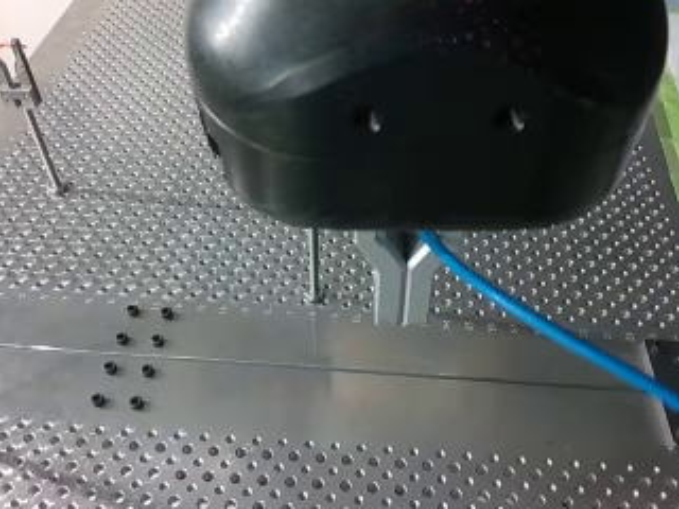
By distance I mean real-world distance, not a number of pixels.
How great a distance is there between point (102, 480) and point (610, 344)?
424 millimetres

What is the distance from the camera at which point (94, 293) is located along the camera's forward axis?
58.9cm

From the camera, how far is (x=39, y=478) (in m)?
0.469

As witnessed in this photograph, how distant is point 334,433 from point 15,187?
43.9cm

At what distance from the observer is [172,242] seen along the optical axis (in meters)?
0.634

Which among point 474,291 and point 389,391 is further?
point 474,291

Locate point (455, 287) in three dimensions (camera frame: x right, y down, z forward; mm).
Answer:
(108, 31, 600)

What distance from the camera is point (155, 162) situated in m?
0.720

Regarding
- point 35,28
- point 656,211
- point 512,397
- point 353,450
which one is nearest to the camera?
point 353,450

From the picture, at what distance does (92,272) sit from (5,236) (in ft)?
0.345

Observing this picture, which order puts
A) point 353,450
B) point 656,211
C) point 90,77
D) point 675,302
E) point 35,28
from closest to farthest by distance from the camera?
1. point 353,450
2. point 675,302
3. point 656,211
4. point 90,77
5. point 35,28

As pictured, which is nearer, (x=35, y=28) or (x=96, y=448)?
(x=96, y=448)

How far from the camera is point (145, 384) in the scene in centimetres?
52.4

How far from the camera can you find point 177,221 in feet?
2.149

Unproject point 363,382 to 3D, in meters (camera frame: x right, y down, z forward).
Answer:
(0.020, 0.106, 0.527)

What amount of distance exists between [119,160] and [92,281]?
177mm

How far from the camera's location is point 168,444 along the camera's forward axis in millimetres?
488

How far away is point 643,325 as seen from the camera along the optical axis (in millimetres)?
570

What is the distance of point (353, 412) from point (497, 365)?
0.427ft

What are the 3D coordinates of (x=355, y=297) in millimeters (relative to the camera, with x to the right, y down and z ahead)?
(15, 40, 590)

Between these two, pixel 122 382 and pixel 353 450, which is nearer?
pixel 353 450

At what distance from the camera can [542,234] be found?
2.136 ft

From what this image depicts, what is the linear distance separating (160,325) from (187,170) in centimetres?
21.2
